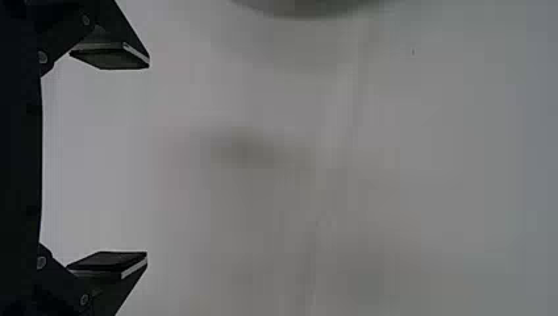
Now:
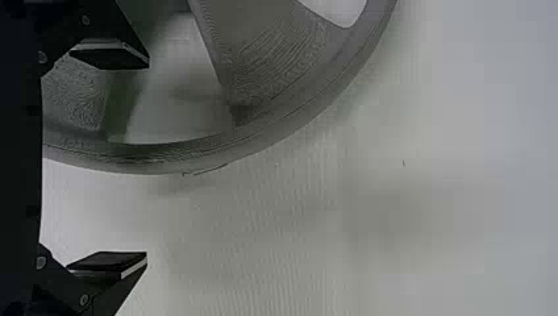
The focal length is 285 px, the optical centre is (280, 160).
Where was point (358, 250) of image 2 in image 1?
[360, 106]
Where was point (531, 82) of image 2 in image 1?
[539, 23]
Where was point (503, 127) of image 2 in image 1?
[505, 51]
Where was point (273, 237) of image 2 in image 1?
[297, 73]
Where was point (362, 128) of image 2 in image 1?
[390, 16]
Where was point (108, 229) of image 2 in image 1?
[179, 27]
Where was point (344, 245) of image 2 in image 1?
[350, 98]
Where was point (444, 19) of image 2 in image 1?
out of view
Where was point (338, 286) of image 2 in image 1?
[336, 128]
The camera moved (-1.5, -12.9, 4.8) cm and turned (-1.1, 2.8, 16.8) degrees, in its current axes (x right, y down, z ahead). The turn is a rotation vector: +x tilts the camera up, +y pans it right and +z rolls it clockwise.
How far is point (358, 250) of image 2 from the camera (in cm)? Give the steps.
Match in image 1: (360, 106)
Lens distortion: small
Corrected for the turn = (360, 106) rotated by (1.1, -2.8, -16.8) degrees = (326, 82)
Disparity in y = 82 - 250 = -168 px
Pixels from centre = 82 - 160 = -78 px
Depth = (focal length * move down - pixels from centre * move ahead) / disparity = (285 * (-12.9) - (-78) * 4.8) / (-168) = (-3676.5 - (-374.4)) / (-168) = -3302.1 / (-168) = 19.7 cm
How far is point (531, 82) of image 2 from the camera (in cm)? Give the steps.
Match in image 1: (539, 23)
Lens distortion: small
Corrected for the turn = (539, 23) rotated by (1.1, -2.8, -16.8) degrees = (468, -44)
Disparity in y = -44 - 82 = -126 px
Pixels from centre = -44 - 160 = -204 px
Depth = (focal length * move down - pixels from centre * move ahead) / disparity = (285 * (-12.9) - (-204) * 4.8) / (-126) = (-3676.5 - (-979.2)) / (-126) = -2697.3 / (-126) = 21.4 cm
